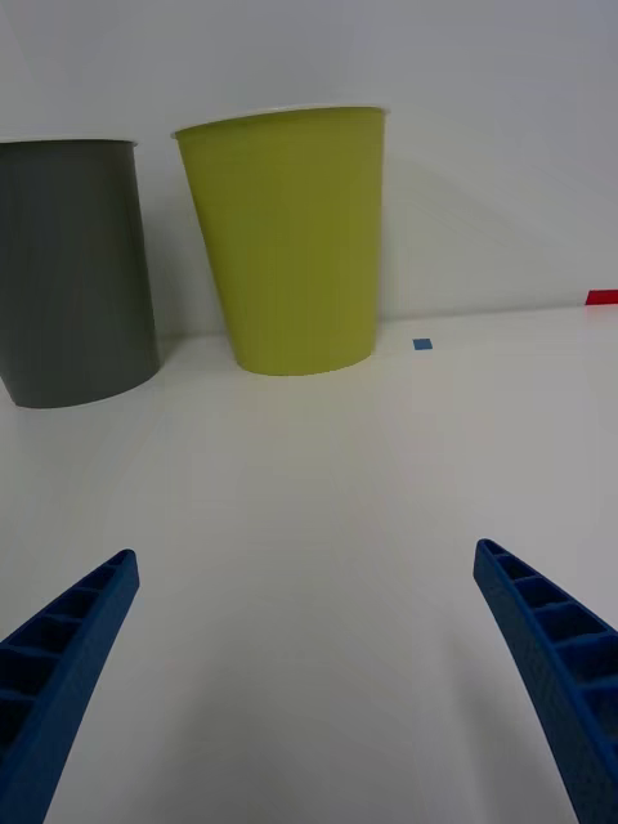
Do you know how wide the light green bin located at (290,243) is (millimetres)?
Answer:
Roughly 168 mm
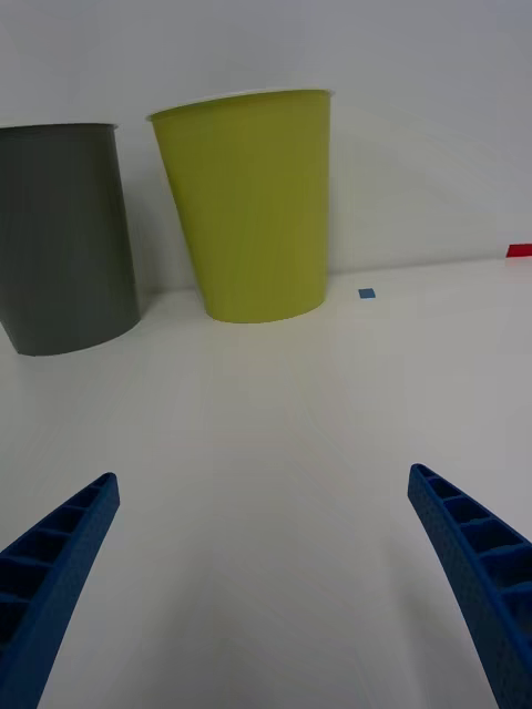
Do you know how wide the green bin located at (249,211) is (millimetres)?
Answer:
Roughly 168 mm
